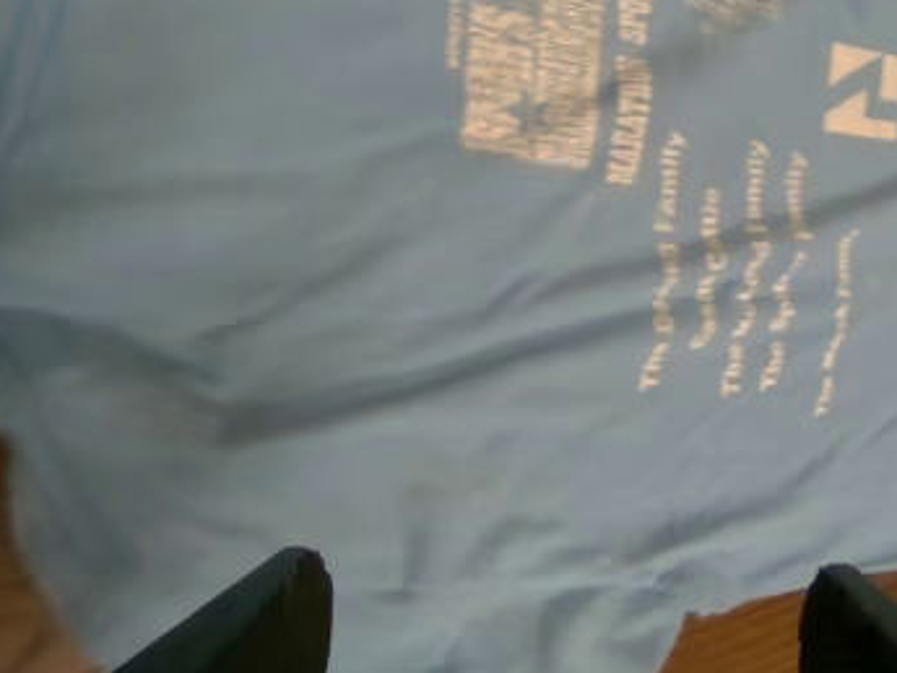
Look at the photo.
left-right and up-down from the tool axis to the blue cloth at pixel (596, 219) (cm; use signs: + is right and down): [+0.9, +4.1]
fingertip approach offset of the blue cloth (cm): 22.5
